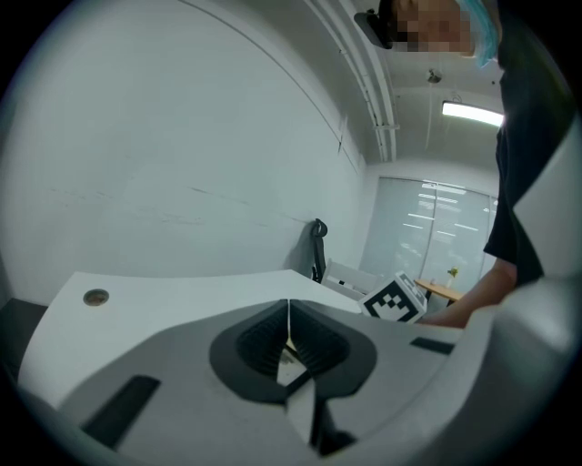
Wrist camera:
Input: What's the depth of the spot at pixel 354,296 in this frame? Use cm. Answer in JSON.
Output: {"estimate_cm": 75.6}
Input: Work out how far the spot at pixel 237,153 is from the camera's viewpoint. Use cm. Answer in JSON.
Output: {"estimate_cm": 64.2}
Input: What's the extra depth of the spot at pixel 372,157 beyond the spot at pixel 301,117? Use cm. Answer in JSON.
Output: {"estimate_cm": 137.6}
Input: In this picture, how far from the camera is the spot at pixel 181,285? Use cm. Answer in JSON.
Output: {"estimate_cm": 32.4}
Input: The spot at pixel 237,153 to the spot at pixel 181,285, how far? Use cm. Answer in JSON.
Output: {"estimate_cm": 65.9}
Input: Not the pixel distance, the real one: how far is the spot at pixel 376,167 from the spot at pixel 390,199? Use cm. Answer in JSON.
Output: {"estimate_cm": 68.8}
